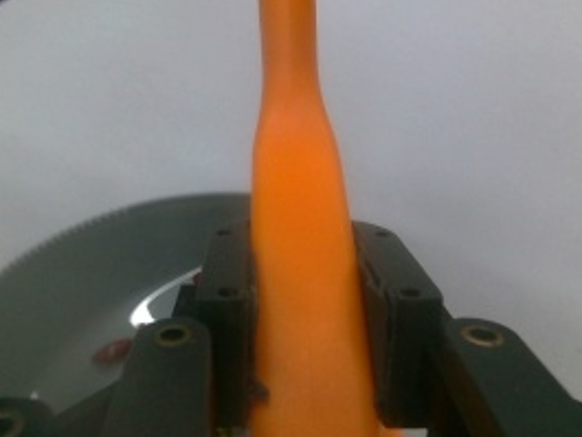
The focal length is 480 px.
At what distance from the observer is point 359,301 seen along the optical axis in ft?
0.300

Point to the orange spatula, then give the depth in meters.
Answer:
(301, 299), 0.090 meters

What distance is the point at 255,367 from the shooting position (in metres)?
0.084

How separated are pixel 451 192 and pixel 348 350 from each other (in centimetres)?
14.4

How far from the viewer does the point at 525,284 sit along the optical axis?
0.180 metres

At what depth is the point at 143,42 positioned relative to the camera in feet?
1.040

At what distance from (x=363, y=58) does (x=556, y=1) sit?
4.68 inches

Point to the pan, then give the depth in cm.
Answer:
(69, 288), 17.7 cm

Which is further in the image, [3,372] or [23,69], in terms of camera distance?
[23,69]

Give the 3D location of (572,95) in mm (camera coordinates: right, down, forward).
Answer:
(135, -59, 240)

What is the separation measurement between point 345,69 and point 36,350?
0.210 metres

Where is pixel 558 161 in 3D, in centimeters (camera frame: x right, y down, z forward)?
(11.6, -2.5, 21.5)

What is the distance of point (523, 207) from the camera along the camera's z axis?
0.202m

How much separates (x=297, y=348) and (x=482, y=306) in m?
0.115

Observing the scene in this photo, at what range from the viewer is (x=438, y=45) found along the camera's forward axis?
0.911 feet

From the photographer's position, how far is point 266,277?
94 mm

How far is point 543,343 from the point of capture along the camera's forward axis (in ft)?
0.544

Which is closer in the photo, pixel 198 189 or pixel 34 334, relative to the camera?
pixel 34 334

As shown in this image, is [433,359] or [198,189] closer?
[433,359]
